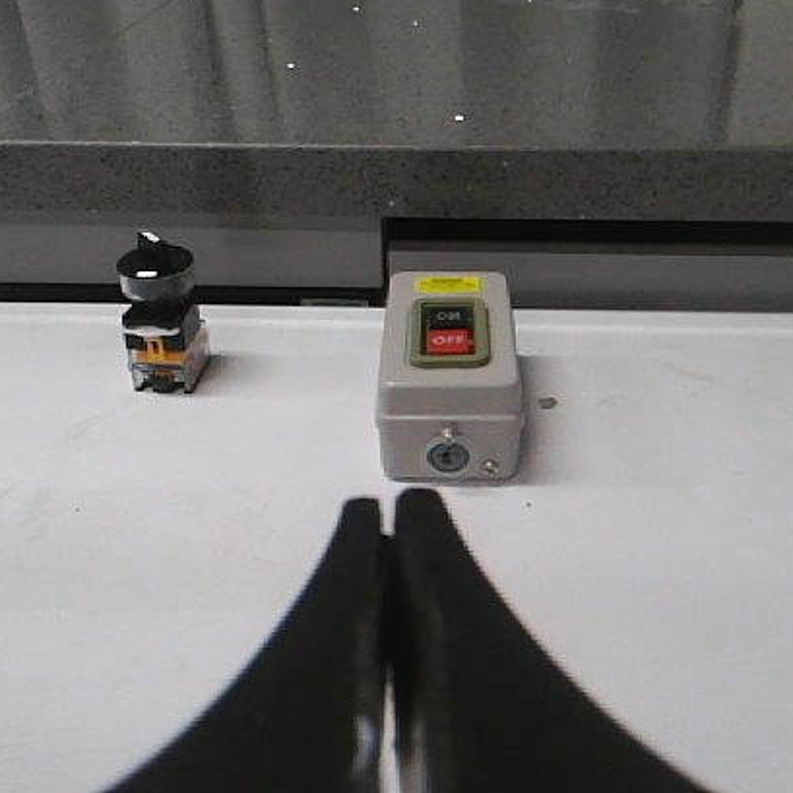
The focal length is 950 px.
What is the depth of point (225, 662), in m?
0.32
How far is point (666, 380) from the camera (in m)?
0.45
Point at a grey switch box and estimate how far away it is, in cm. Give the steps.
Location: (448, 415)
Edges: (380, 376), (518, 376)
Size in the image = 518 - 380 = 138 px
Actual size ~ 5.4 cm
Depth = focal length * actual size / size in the image = 950 * 5.4 / 138 = 37.2 cm
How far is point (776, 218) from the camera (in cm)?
47.5
